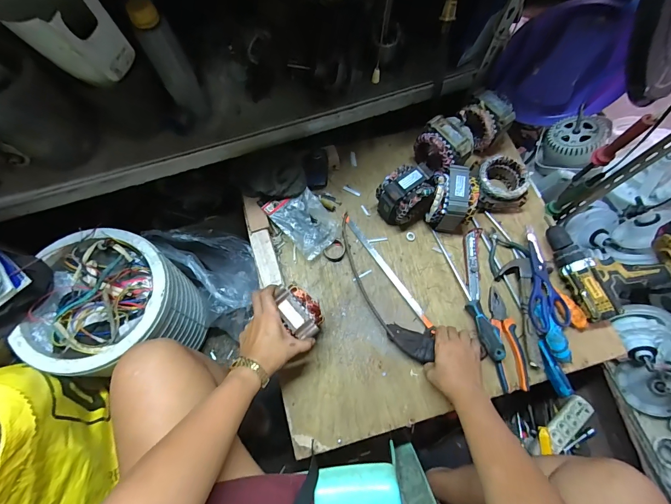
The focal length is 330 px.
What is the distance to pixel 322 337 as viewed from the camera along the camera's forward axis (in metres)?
0.631

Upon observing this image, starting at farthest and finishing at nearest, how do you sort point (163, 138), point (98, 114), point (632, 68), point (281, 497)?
point (163, 138), point (98, 114), point (632, 68), point (281, 497)

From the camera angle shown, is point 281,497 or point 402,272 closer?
point 281,497

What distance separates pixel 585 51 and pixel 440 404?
729 millimetres

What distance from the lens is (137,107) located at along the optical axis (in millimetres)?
612

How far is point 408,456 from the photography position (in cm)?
66.8

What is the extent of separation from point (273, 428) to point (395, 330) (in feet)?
1.178

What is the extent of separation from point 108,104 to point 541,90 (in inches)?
35.05

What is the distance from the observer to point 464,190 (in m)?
0.614

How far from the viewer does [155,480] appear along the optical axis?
283mm

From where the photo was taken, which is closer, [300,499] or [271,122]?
[300,499]

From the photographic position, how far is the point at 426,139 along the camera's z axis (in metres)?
0.673

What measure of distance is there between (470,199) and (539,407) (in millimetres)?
542

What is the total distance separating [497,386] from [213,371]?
500 millimetres

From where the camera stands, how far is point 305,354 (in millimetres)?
619

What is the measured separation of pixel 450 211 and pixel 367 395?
379 millimetres

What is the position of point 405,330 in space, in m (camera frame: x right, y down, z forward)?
(0.137, 0.152, 0.633)

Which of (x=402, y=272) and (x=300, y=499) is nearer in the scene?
(x=300, y=499)

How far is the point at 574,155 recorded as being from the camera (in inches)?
27.65

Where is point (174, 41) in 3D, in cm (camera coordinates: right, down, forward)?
(-27.6, -35.9, 55.7)

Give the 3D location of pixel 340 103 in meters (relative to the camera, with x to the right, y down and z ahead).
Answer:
(0.010, -0.310, 0.678)

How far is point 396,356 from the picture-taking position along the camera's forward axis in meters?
0.618

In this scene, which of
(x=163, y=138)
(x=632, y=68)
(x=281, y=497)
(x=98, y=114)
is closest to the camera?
(x=281, y=497)
